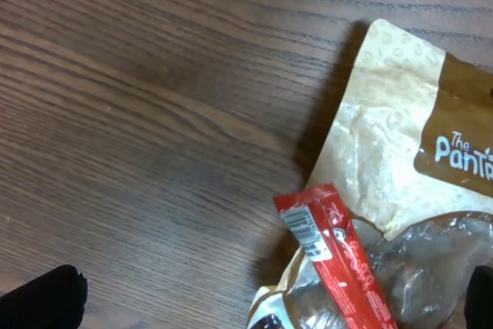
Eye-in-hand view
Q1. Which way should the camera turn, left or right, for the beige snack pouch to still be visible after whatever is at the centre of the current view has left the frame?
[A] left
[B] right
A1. B

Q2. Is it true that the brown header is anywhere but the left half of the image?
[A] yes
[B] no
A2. A

